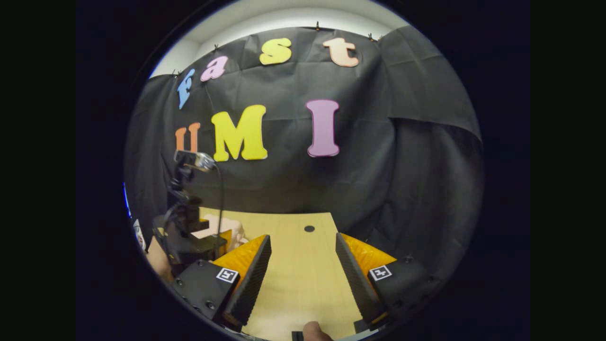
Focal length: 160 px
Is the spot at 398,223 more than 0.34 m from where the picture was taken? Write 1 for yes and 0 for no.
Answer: 1
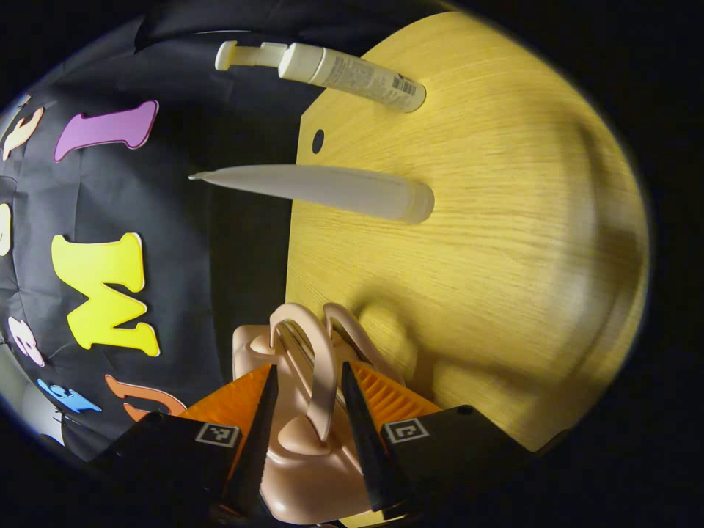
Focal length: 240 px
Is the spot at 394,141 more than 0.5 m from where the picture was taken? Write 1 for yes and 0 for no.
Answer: 0
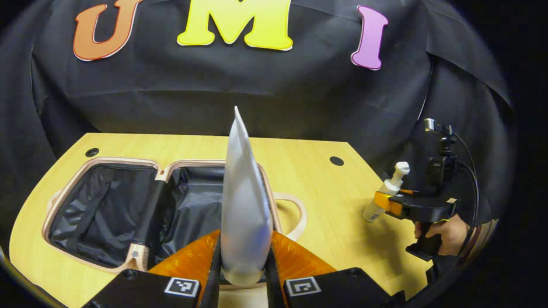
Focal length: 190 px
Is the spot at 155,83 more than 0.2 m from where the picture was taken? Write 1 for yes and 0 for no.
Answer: 1
